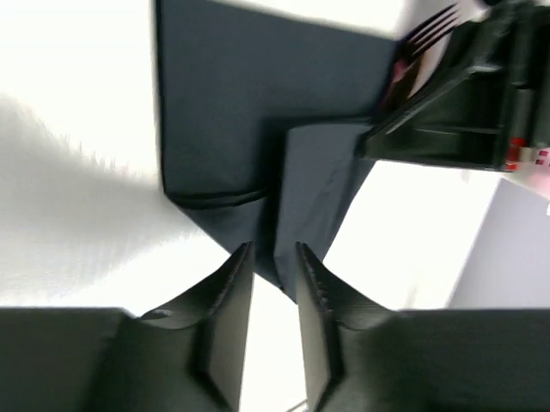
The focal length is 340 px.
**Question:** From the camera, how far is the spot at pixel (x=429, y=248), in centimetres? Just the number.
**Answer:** 48

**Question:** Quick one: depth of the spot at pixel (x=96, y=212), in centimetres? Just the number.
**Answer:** 14

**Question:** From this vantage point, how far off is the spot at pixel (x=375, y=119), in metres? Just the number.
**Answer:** 0.24

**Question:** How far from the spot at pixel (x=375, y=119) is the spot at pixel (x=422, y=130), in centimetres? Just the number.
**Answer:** 3

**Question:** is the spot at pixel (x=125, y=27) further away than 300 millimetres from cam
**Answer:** no

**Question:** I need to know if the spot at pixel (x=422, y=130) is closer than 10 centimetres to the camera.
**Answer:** no

